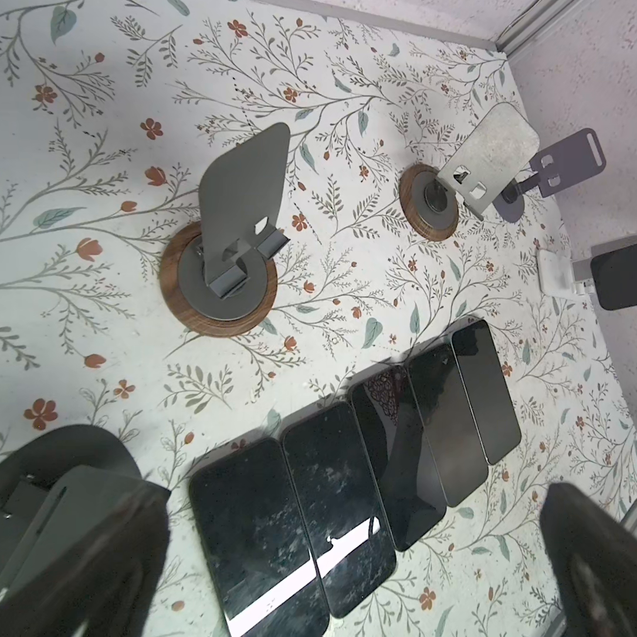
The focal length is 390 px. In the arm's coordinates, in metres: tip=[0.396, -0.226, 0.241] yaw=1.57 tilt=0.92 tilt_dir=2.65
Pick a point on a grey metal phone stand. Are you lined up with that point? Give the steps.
Grey metal phone stand: pixel (216, 261)
Where the gripper would land if lowered vertically: (184, 448)
Error right in the image ≈ -0.008 m (as if seen from straight overhead; perspective puts the point's pixel right of the landing spot)
Error up in the image ≈ 0.108 m
Image right, in the arm's axes = (cos(yaw), sin(yaw)) = (cos(1.57), sin(1.57)) = (0.001, 1.000)
Image up, in the arm's axes = (-sin(yaw), cos(yaw)) = (-1.000, 0.001)
Move = error right × image right + error up × image up = -0.008 × (0.001, 1.000) + 0.108 × (-1.000, 0.001) = (-0.108, -0.008) m
New position = tip + move = (0.396, -0.226) + (-0.108, -0.008) = (0.288, -0.234) m
Distance to move = √((-0.108)² + (-0.008)²) = 0.108 m
Lined up (within 0.02 m)? 0.108 ≥ 0.02, so no
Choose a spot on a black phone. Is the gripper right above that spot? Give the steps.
Black phone: pixel (478, 364)
Where the gripper would land if lowered vertically: (184, 448)
Error right in the image ≈ 0.308 m
Error up in the image ≈ 0.073 m
Image right, in the arm's axes = (cos(yaw), sin(yaw)) = (cos(1.57), sin(1.57)) = (0.001, 1.000)
Image up, in the arm's axes = (-sin(yaw), cos(yaw)) = (-1.000, 0.001)
Move = error right × image right + error up × image up = 0.308 × (0.001, 1.000) + 0.073 × (-1.000, 0.001) = (-0.073, 0.308) m
New position = tip + move = (0.396, -0.226) + (-0.073, 0.308) = (0.323, 0.082) m
Distance to move = √((-0.073)² + 0.308²) = 0.317 m
Lined up (within 0.02 m)? 0.317 ≥ 0.02, so no
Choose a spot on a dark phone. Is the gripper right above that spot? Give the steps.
Dark phone: pixel (244, 503)
Where the gripper would land if lowered vertically: (184, 448)
Error right in the image ≈ 0.044 m
Error up in the image ≈ -0.038 m
Image right, in the arm's axes = (cos(yaw), sin(yaw)) = (cos(1.57), sin(1.57)) = (0.001, 1.000)
Image up, in the arm's axes = (-sin(yaw), cos(yaw)) = (-1.000, 0.001)
Move = error right × image right + error up × image up = 0.044 × (0.001, 1.000) + (-0.038) × (-1.000, 0.001) = (0.038, 0.044) m
New position = tip + move = (0.396, -0.226) + (0.038, 0.044) = (0.434, -0.182) m
Distance to move = √(0.038² + 0.044²) = 0.058 m
Lined up (within 0.02 m)? 0.058 ≥ 0.02, so no
